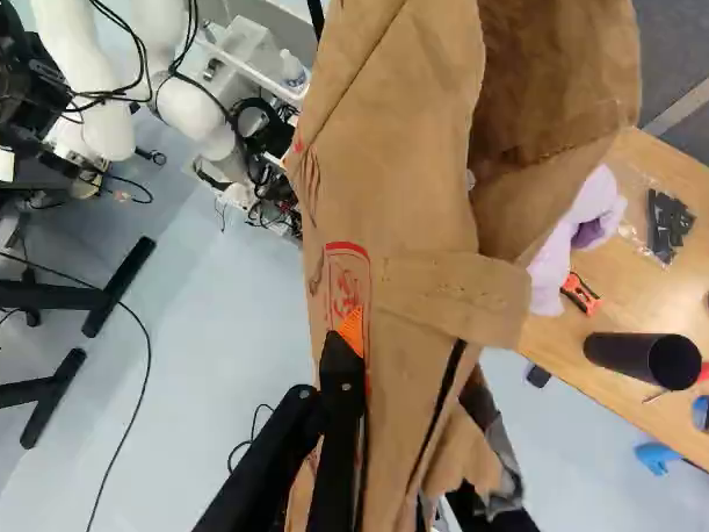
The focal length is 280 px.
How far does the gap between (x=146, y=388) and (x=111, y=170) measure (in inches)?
47.49

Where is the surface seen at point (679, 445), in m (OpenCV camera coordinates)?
(0.653, 0.360, 0.500)

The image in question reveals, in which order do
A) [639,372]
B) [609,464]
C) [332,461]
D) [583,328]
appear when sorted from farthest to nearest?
[609,464]
[583,328]
[639,372]
[332,461]

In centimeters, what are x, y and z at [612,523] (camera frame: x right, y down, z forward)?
(103.7, 103.6, 100.7)

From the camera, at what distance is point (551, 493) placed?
1.056 m

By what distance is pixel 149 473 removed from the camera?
127.0 centimetres

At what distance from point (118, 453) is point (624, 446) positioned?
2240mm

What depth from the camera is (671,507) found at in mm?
985

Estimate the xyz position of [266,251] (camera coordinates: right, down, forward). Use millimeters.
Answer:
(-435, -72, 1400)

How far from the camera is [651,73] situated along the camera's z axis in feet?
1.801

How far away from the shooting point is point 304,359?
50.33 inches

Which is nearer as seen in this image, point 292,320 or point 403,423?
point 403,423

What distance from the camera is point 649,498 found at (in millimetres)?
1003

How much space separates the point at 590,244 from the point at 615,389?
310 millimetres

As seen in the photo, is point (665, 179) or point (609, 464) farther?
point (609, 464)

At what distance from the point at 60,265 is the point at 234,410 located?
1.262 m

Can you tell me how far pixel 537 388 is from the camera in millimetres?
1131

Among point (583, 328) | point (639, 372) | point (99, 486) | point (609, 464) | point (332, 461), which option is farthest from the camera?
point (99, 486)

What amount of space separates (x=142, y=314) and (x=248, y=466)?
5.528 ft

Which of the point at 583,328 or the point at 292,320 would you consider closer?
the point at 583,328

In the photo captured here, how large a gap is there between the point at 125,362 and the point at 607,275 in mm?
1908

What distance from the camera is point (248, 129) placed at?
1034 millimetres

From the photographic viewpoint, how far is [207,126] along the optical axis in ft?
2.244
